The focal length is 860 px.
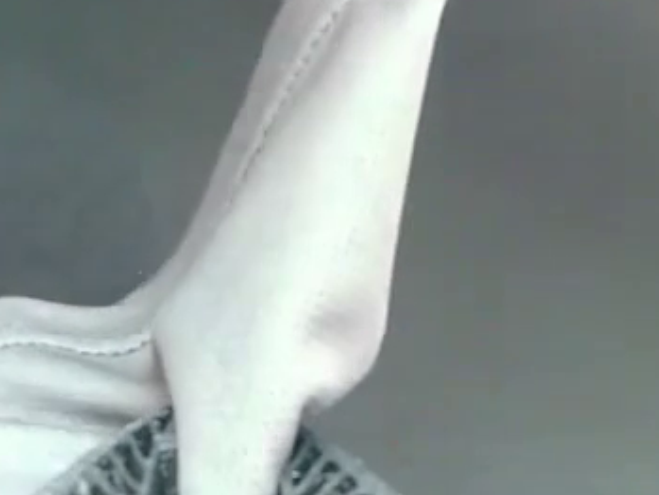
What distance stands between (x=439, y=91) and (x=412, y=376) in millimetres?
98

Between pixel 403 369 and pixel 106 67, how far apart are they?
0.138 metres

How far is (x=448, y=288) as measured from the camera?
282mm

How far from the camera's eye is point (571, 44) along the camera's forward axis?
31.2cm

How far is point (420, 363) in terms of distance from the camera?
27.4cm

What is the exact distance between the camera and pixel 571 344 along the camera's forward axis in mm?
284

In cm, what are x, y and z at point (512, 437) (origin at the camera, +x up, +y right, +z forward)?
(-6.0, 5.7, 27.3)

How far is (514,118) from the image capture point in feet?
0.989

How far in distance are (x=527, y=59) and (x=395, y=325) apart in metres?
0.106

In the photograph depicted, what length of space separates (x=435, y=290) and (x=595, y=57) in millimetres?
103

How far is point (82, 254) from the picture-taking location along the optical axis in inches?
10.38

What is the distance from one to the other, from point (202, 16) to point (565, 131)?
12.9 centimetres

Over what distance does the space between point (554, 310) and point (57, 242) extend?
161 mm

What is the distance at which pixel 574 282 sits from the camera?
0.951ft

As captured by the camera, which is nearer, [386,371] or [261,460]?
[261,460]

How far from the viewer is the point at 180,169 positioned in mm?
276

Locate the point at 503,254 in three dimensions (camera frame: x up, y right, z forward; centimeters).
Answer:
(-0.2, 5.7, 28.8)

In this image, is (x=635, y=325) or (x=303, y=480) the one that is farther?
(x=635, y=325)

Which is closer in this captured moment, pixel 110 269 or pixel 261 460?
pixel 261 460

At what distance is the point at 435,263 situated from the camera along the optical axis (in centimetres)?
28.3

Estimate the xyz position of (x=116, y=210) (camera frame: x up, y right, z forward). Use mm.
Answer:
(12, -68, 269)
